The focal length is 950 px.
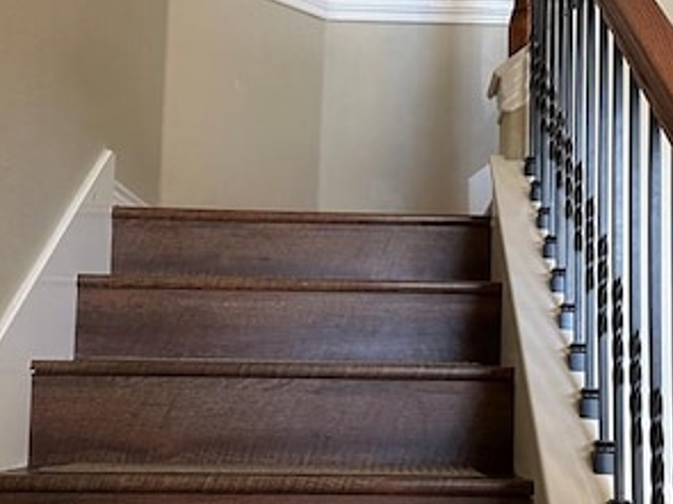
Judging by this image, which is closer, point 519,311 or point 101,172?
point 519,311

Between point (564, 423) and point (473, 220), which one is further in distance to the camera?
point (473, 220)

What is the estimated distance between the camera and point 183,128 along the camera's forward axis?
2.94 meters

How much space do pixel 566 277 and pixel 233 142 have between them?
1763mm

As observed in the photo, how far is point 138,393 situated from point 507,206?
32.3 inches

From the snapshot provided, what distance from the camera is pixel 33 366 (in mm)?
1720

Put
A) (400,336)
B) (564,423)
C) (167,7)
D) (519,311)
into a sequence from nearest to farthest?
1. (564,423)
2. (519,311)
3. (400,336)
4. (167,7)

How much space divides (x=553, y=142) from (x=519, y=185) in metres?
0.21

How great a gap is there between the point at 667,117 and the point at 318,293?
106cm

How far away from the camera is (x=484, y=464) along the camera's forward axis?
1.64 metres

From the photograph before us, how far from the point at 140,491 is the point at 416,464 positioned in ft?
1.56

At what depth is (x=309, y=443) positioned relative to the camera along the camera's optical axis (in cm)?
168

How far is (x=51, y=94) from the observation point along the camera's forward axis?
1.88 metres

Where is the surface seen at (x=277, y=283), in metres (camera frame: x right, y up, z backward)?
(-0.12, -0.07, -1.97)

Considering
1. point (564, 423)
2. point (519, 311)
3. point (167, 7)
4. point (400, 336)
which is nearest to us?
point (564, 423)

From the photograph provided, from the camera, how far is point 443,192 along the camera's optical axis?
362 centimetres

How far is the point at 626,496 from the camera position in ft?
4.22

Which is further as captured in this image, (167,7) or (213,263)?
(167,7)

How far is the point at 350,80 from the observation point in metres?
3.62

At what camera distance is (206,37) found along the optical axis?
3027 millimetres

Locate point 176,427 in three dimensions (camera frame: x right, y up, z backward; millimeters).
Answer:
(-282, -313, -1700)

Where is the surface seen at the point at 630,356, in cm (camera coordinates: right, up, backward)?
(37, -13, -116)

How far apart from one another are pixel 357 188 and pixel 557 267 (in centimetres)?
197
